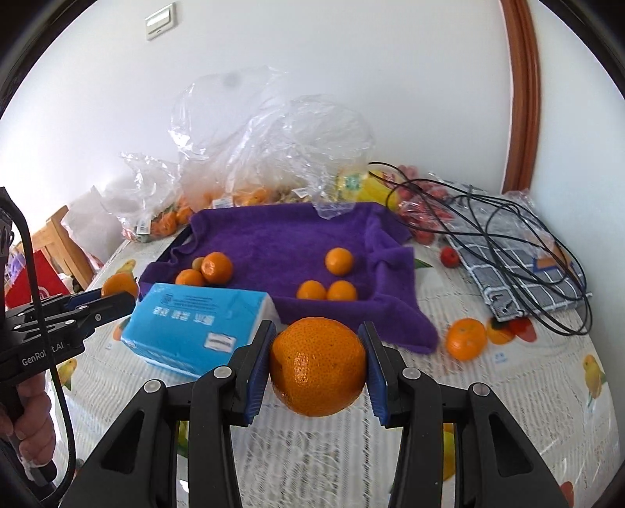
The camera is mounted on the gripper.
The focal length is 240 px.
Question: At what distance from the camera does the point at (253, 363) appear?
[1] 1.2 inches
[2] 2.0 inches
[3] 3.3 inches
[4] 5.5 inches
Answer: 3

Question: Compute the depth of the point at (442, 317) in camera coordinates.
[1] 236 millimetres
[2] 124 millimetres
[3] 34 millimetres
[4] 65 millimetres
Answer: 1

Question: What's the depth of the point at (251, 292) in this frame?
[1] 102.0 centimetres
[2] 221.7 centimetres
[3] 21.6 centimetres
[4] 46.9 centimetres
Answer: 3

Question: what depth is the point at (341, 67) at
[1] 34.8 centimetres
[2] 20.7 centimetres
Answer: 1

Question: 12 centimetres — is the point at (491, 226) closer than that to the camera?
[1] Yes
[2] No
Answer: 2

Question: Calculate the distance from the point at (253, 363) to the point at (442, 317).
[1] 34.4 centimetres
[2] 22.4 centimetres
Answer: 2

